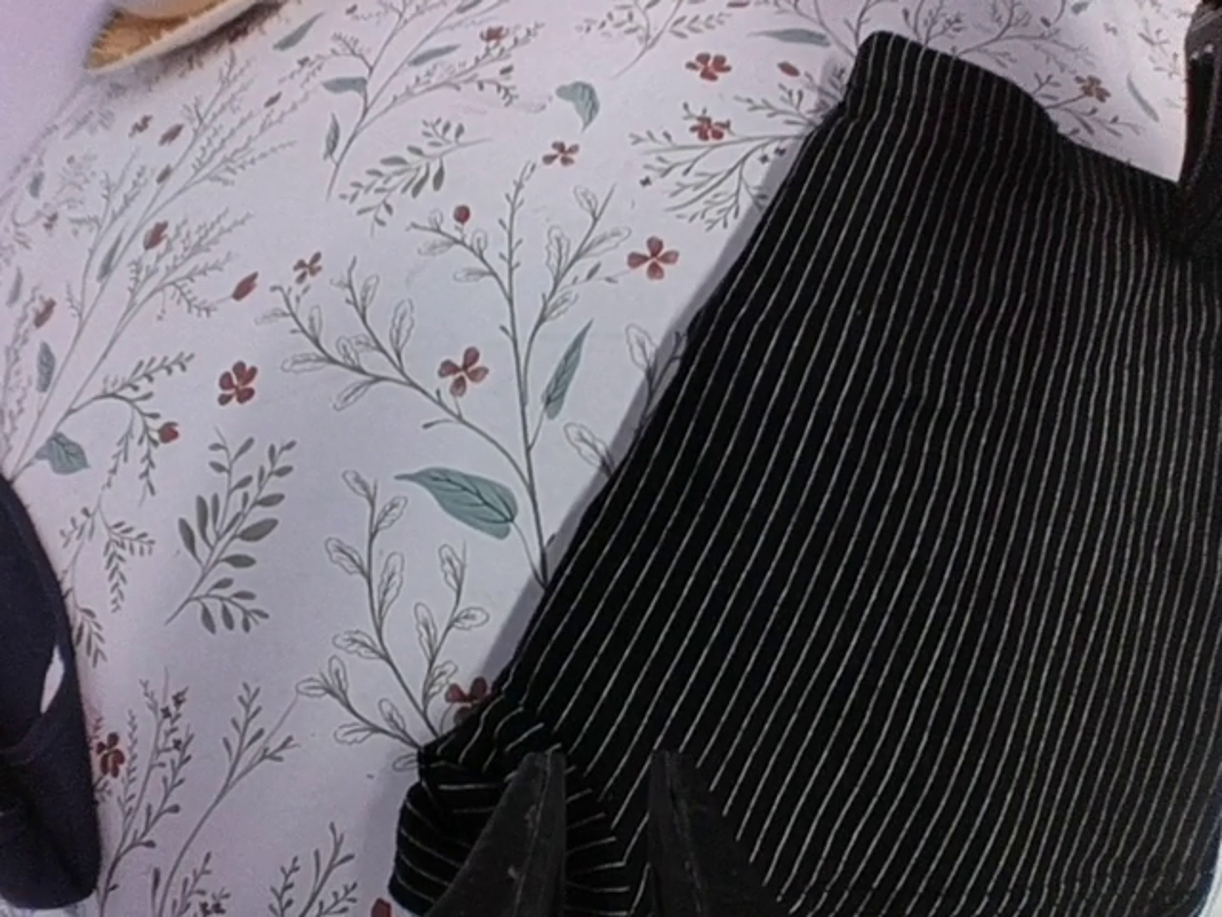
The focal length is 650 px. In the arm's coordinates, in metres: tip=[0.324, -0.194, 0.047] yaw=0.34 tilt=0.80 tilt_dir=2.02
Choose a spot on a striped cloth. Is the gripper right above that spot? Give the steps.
Striped cloth: at (892, 572)
Spot straight below the gripper: (632, 747)
Error right in the image ≈ 0.059 m
Error up in the image ≈ 0.036 m
Image right, in the arm's axes = (cos(yaw), sin(yaw)) = (cos(0.34), sin(0.34)) = (0.943, 0.333)
Image up, in the arm's axes = (-sin(yaw), cos(yaw)) = (-0.333, 0.943)
Move = error right · image right + error up · image up = 0.059 · (0.943, 0.333) + 0.036 · (-0.333, 0.943) = (0.044, 0.054) m
New position = tip + move = (0.324, -0.194) + (0.044, 0.054) = (0.368, -0.140) m
Length of the move = √(0.044² + 0.054²) = 0.070 m
Lined up (within 0.02 m)? 0.070 ≥ 0.02, so no
